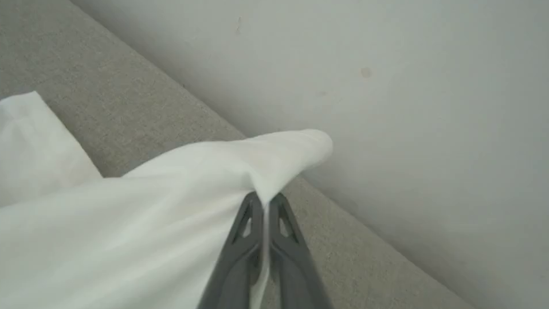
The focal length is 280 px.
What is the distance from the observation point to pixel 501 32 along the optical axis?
0.597 ft

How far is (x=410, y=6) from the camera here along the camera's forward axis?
0.198 metres

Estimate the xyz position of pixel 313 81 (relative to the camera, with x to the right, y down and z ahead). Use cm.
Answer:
(3.8, -7.2, 28.3)

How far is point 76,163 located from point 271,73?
202mm

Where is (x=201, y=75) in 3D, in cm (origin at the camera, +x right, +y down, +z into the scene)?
(-9.3, -10.1, 36.0)

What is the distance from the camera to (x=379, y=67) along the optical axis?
0.789ft

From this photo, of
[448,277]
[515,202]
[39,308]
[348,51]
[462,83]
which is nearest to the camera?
[39,308]

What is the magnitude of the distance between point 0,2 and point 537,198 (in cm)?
48.7

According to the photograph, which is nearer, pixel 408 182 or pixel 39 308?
pixel 39 308

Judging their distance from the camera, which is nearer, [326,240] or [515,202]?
[326,240]

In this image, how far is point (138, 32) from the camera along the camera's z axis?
360mm

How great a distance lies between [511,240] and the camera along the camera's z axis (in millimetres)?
303

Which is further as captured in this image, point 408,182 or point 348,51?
point 408,182

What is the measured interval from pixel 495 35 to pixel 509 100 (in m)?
0.053

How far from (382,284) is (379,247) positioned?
1.33 inches

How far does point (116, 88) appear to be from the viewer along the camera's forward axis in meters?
0.221

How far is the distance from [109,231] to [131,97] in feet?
0.410

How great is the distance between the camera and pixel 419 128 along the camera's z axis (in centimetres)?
26.3

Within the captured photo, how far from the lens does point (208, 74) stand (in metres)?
0.352

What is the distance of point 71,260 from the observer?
0.128 metres

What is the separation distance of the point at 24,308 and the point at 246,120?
297 millimetres

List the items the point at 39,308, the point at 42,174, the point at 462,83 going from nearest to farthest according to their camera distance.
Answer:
the point at 39,308 → the point at 42,174 → the point at 462,83

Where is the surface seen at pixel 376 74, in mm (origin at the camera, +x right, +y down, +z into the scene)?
(87, -68, 246)
